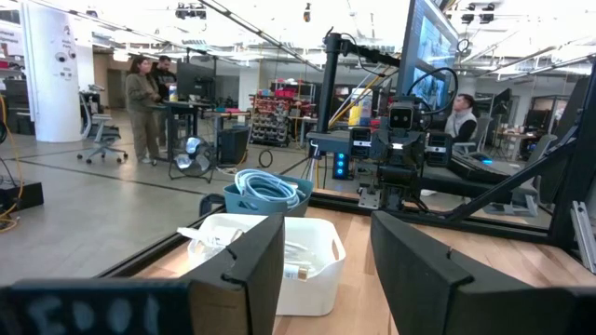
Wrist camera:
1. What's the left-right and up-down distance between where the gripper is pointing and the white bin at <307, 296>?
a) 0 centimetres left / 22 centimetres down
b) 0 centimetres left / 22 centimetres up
a
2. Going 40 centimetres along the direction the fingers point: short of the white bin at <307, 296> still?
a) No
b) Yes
a
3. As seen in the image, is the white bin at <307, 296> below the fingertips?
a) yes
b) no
a
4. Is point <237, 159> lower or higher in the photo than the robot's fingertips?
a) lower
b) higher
b
